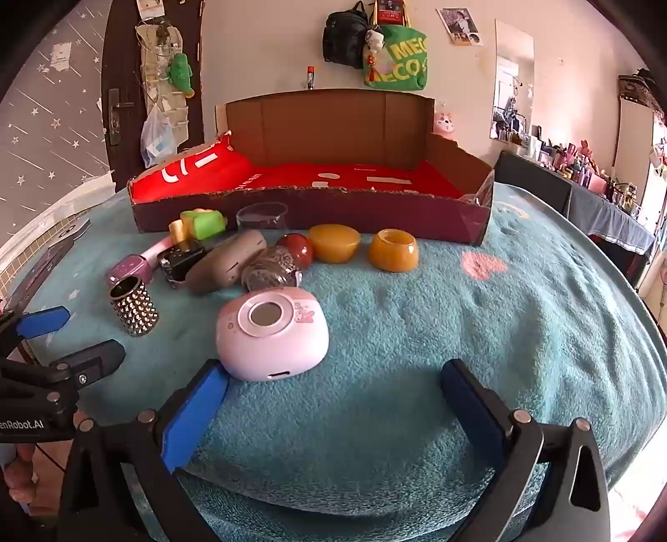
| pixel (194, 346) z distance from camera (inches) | 4.7 |
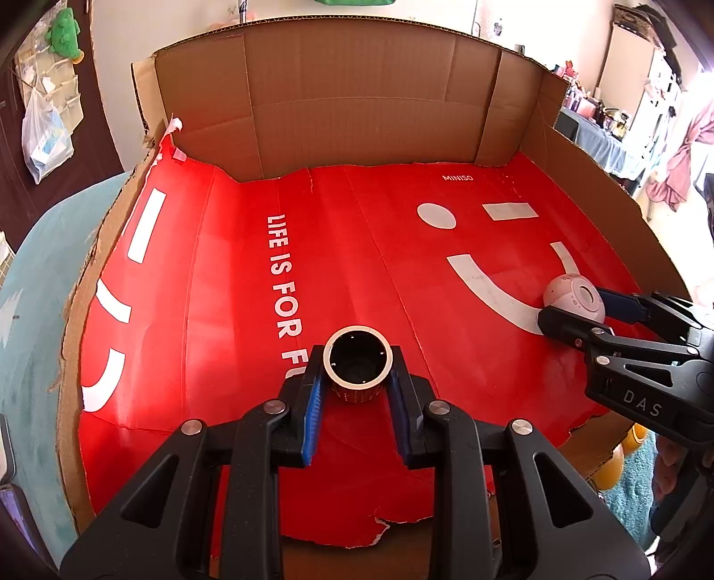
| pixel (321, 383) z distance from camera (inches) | 3.8 |
